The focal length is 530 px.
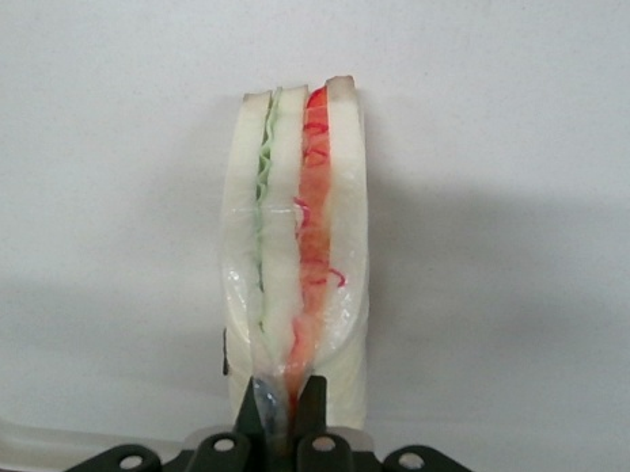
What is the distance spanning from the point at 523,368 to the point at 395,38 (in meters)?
0.168

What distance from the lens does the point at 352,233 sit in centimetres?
16.9

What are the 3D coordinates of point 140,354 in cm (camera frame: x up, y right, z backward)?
(-5.9, -8.6, -26.2)

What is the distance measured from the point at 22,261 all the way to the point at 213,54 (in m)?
0.132

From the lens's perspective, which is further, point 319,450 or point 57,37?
point 57,37

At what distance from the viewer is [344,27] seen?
0.216 m

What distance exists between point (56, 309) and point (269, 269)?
0.479ft

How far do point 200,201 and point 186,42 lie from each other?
68 mm

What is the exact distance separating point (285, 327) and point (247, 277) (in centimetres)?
2.1

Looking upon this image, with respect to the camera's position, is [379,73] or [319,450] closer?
[319,450]

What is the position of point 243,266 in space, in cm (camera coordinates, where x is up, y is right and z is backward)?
(-1.0, -2.2, -16.6)

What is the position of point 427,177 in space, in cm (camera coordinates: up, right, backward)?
(2.6, 5.0, -23.2)

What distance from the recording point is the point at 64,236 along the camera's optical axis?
0.246 m

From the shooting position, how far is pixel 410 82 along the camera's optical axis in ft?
0.727

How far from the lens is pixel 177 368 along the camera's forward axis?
26.3 centimetres

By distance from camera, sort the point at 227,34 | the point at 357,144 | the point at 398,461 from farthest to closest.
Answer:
1. the point at 227,34
2. the point at 357,144
3. the point at 398,461

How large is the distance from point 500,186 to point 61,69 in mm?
196

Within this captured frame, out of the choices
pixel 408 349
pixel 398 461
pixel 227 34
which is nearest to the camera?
pixel 398 461

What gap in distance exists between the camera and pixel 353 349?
0.156 meters

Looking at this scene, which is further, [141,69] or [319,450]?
[141,69]

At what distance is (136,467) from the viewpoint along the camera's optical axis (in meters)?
0.109

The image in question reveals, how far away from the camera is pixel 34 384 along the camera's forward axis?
268 millimetres

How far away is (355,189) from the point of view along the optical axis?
0.177 meters
